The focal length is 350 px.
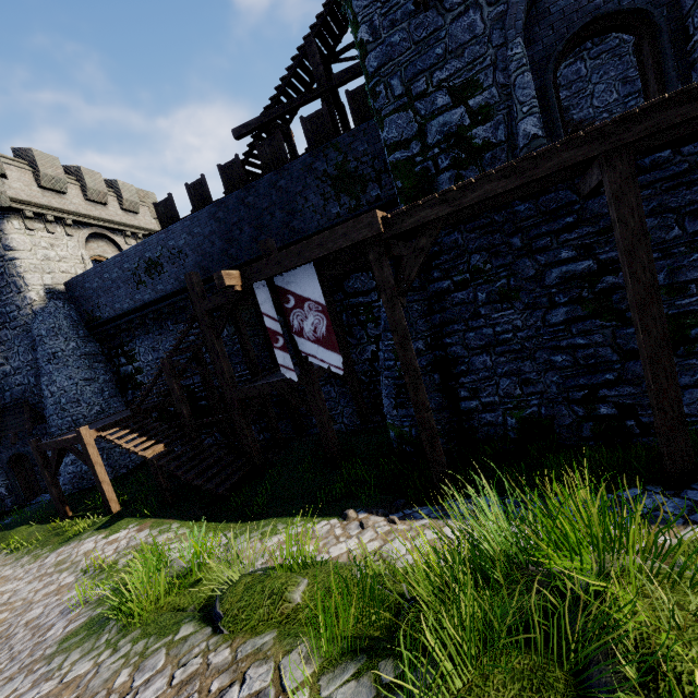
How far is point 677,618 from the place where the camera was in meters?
1.70

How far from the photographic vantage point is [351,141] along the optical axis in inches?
454

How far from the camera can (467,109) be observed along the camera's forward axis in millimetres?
8242

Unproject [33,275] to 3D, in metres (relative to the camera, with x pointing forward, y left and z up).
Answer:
(16.64, 15.05, 3.51)

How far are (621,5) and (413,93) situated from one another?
437cm

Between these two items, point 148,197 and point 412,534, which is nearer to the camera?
point 412,534

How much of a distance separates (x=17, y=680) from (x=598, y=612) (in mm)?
6960

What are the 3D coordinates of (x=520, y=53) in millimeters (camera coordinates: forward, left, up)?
(7434, -3659, 6284)

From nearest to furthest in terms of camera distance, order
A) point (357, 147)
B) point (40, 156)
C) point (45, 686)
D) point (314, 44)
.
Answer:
1. point (45, 686)
2. point (357, 147)
3. point (314, 44)
4. point (40, 156)

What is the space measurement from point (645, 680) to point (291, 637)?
245cm

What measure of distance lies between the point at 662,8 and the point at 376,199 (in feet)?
24.2

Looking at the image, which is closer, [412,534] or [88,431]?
[412,534]

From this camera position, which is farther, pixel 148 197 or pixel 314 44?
pixel 148 197

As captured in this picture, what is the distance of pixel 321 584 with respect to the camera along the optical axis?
350 centimetres

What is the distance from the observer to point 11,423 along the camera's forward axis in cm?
1711

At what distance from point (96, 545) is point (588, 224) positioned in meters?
15.1

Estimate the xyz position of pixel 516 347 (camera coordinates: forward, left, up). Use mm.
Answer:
(8148, -3909, 38)

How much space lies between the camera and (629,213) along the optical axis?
17.3 feet

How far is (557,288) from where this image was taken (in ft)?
25.3

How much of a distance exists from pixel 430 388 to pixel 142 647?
22.8ft

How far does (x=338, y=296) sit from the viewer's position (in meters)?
13.4

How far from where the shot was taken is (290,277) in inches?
326

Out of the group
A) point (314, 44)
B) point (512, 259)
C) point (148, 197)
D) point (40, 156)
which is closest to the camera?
point (512, 259)
